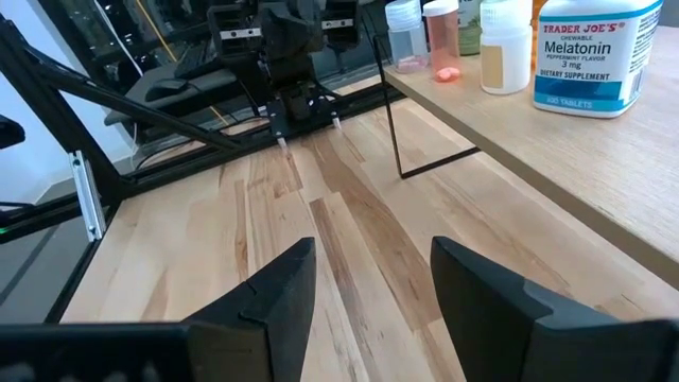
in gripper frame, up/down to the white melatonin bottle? Seen from the wrist camera, the white melatonin bottle sits off the gripper axis vertically, at 6.2 centimetres up.
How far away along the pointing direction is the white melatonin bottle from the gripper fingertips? Ignoring sideways offset, the white melatonin bottle is ahead of the fingertips along the tool axis by 10.0 centimetres.
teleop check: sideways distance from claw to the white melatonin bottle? In the left-right direction, the white melatonin bottle is displaced from the claw by 11.8 centimetres right.
